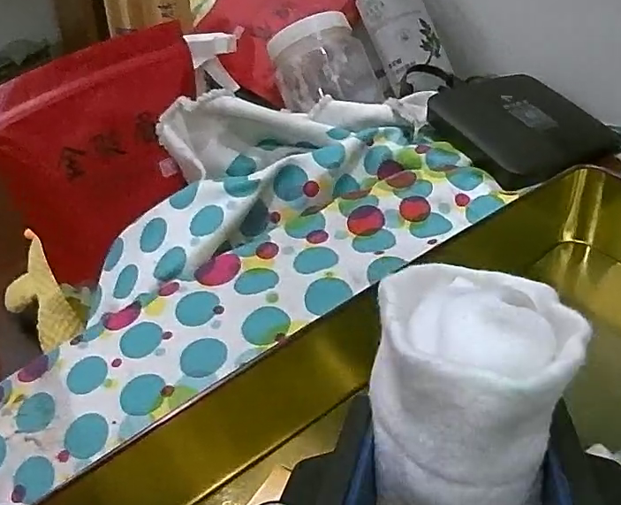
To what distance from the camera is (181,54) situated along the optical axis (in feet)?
1.30

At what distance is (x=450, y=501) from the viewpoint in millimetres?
87

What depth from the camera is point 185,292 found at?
0.948 ft

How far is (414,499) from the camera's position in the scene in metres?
0.09

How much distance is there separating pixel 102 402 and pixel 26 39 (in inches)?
142.94

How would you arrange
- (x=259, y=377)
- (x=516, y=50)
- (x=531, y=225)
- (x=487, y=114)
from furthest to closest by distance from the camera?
(x=516, y=50) → (x=487, y=114) → (x=531, y=225) → (x=259, y=377)

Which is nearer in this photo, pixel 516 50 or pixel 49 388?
pixel 49 388

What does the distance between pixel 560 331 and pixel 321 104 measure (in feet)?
1.04

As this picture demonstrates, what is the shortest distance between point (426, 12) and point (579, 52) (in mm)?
140

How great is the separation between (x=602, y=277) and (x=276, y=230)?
18.3 cm

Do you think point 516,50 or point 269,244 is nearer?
point 269,244

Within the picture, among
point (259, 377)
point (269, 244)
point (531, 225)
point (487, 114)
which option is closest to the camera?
point (259, 377)

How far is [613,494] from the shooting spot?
0.242ft

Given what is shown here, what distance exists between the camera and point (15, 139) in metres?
0.34

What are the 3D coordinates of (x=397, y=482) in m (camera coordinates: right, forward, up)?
(0.015, 0.094, -0.043)

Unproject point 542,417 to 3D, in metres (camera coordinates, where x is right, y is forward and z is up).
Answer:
(0.038, 0.082, -0.028)

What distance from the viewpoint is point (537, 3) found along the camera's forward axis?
0.36 m

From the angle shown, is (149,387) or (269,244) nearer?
(149,387)

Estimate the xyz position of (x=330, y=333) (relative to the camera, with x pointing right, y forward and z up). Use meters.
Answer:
(0.007, 0.188, -0.028)

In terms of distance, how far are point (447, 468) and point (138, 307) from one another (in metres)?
0.23

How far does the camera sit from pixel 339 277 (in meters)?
0.28

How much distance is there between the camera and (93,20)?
174.3 cm

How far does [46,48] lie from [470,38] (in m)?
3.48
